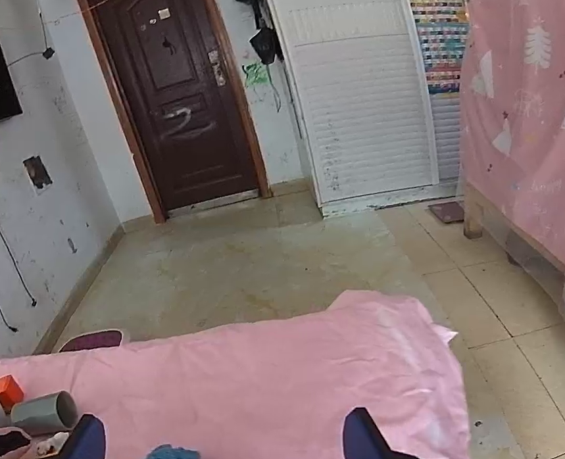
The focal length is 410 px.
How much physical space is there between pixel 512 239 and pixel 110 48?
274.3 centimetres

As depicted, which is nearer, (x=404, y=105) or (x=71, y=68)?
(x=404, y=105)

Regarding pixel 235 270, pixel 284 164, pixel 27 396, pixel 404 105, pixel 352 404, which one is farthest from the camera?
pixel 284 164

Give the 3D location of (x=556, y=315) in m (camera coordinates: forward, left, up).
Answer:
(1.293, -1.085, -0.258)

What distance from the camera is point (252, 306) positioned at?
1746mm

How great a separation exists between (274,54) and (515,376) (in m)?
1.949

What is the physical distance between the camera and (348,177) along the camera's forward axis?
7.938 feet

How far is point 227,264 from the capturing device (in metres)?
2.159

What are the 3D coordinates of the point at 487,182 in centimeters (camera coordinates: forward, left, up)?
(161.8, -90.4, 24.6)

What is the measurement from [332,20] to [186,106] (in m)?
1.254

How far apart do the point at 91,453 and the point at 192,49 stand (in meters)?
2.943

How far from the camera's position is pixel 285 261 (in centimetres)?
206.4

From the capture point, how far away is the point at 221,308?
177.2cm

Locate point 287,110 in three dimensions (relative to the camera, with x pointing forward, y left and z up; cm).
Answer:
(280.0, -5.6, 85.5)

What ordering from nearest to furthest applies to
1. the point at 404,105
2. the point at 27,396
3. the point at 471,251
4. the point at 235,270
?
the point at 27,396 → the point at 471,251 → the point at 235,270 → the point at 404,105

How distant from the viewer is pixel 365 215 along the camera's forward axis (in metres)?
2.410

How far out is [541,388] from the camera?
1018mm

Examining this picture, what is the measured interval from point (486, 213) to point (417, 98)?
0.820 meters

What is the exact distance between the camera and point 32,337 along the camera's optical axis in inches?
61.52

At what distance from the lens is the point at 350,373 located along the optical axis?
242mm

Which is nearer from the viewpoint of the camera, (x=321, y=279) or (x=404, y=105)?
(x=321, y=279)

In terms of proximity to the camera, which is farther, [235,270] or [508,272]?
[235,270]

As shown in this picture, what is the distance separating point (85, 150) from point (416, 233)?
2258mm
